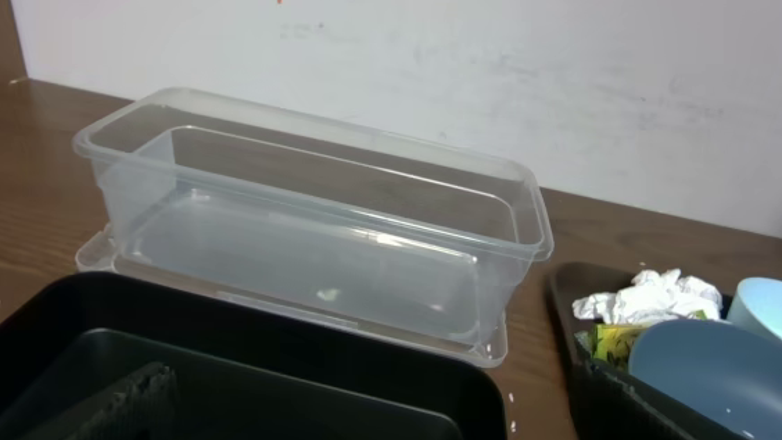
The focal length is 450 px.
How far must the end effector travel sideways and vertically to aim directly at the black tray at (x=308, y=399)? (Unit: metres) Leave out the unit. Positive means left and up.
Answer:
0.038, -0.145
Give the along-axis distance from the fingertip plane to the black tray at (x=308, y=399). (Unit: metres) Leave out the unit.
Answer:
0.131
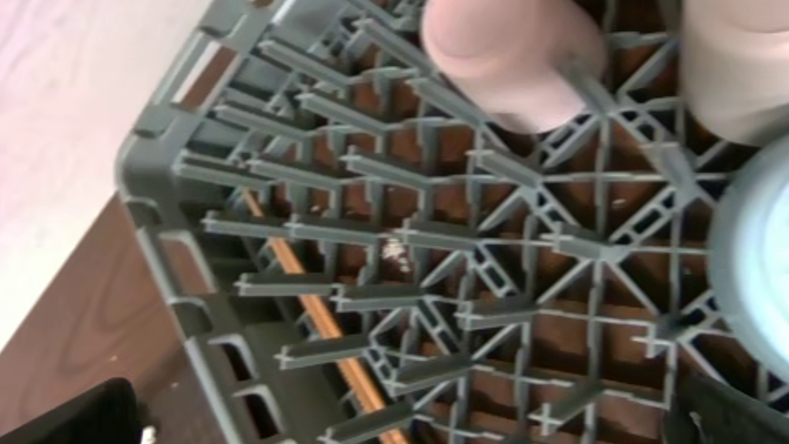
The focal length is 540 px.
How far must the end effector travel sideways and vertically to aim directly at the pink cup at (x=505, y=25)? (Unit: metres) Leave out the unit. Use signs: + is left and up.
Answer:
-0.046, 0.053
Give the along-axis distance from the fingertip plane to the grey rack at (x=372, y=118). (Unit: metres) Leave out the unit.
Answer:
0.291
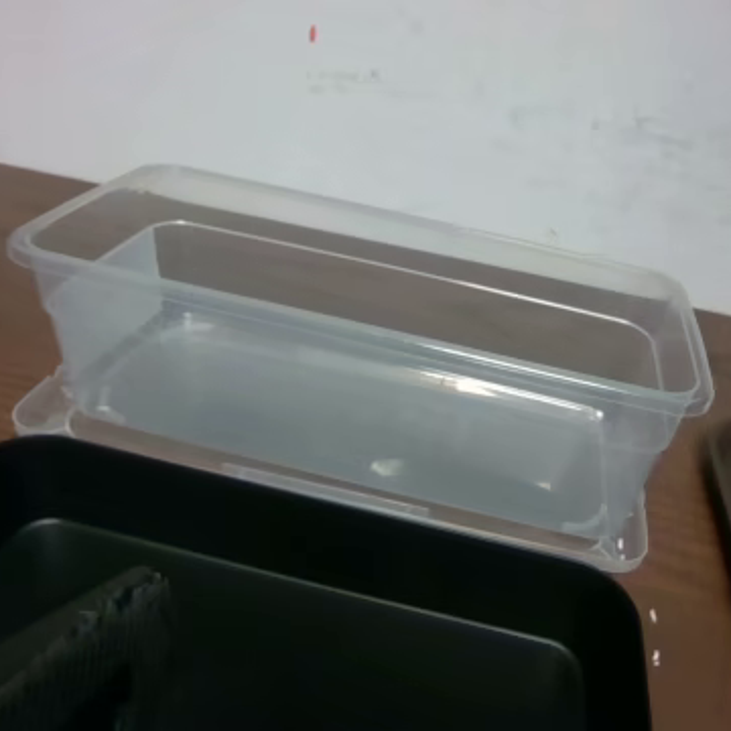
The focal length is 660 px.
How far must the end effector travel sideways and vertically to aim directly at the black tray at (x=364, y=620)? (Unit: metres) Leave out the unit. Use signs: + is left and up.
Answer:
0.038, -0.145
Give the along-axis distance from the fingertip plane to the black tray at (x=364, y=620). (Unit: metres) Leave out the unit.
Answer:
0.130
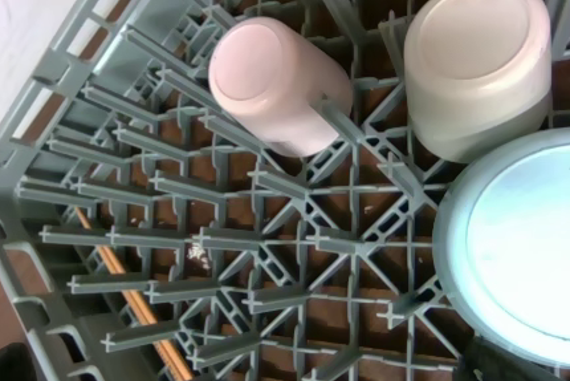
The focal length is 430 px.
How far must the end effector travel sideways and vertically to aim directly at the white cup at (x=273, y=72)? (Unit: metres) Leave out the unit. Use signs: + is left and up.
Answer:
-0.018, 0.048
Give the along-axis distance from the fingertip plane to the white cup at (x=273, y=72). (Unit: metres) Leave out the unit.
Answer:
0.176
